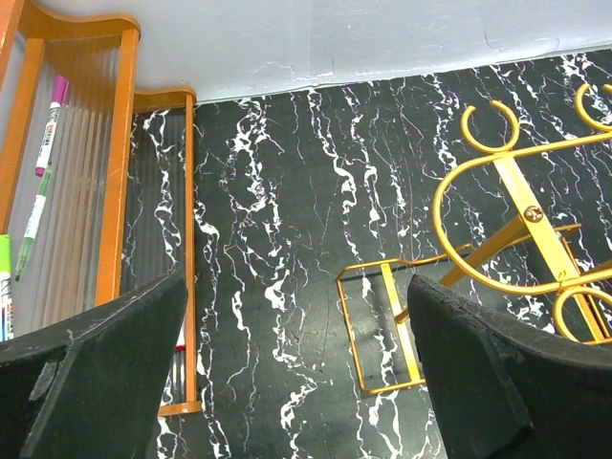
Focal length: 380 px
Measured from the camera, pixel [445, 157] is 23.5 inches away.
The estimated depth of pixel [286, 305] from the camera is 20.0 inches.
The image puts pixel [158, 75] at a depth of 23.4 inches.
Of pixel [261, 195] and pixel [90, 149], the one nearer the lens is pixel [90, 149].
